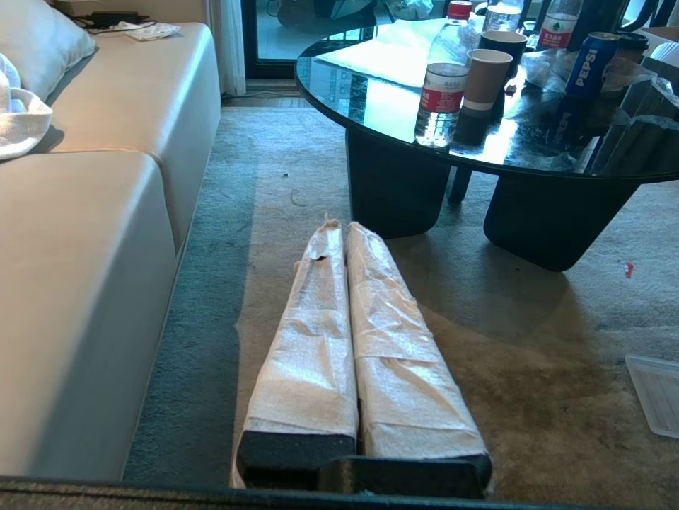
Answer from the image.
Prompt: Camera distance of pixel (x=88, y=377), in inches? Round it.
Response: Looks like 18 inches.

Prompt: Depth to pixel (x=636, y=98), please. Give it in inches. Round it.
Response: Close to 40 inches.

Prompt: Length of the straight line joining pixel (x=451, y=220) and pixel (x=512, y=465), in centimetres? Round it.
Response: About 74 centimetres.

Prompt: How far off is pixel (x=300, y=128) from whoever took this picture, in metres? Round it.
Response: Looks like 1.84 metres.

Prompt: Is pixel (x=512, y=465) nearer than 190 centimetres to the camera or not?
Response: yes

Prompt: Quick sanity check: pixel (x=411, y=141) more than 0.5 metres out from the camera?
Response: yes

